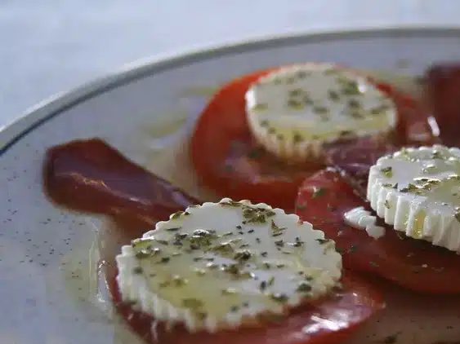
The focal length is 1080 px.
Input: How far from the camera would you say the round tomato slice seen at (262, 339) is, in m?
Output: The camera is 0.271 m from the round tomato slice seen at (262, 339).
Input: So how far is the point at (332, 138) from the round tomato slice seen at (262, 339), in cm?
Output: Straight line: 10.3 cm.
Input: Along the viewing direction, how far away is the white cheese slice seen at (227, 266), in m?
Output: Looks like 0.283 m.
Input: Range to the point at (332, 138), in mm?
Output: Looks like 355 mm.
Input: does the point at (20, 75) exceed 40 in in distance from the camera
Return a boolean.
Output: false
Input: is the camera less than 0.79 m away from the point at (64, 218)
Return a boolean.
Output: true
